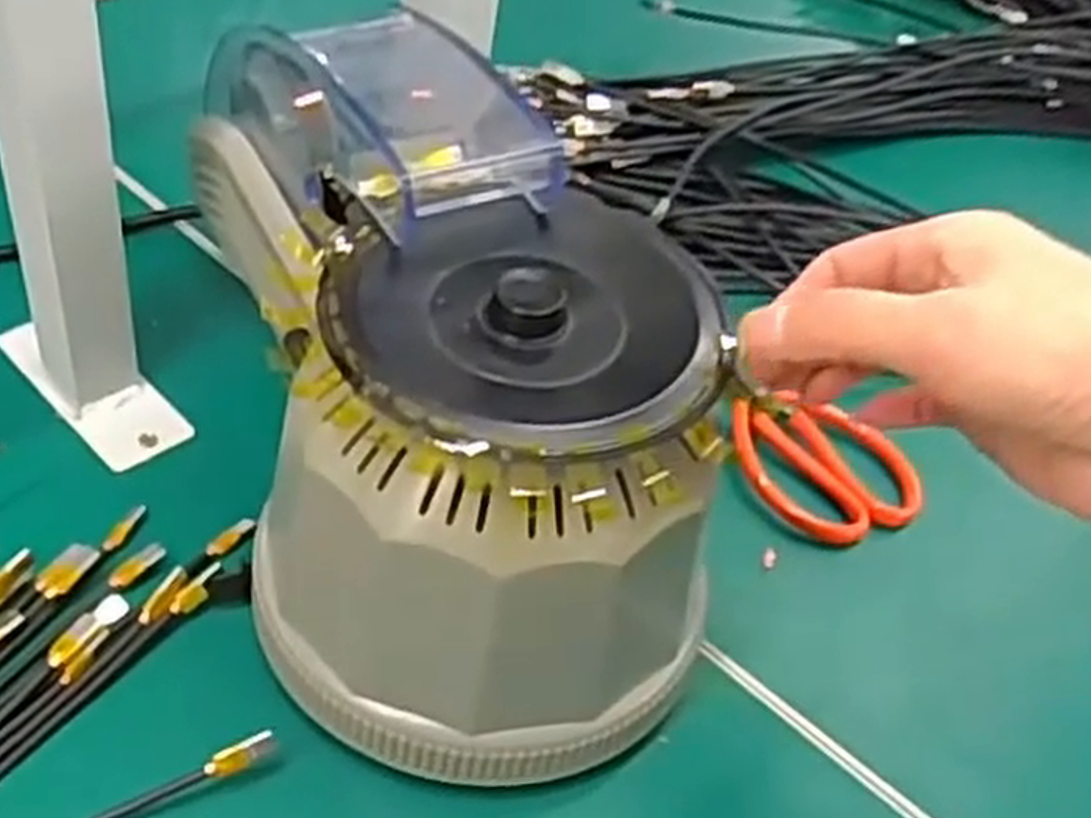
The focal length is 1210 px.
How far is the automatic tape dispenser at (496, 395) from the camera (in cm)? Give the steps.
Edges: (418, 13), (526, 787)
Physical size ≈ 24.6 cm
Size in the image = √((526 - 418)² + (787 - 13)²) = 781 px
Distance = focal length · physical size / size in the image = 1210 · 24.6 / 781 = 38.1 cm
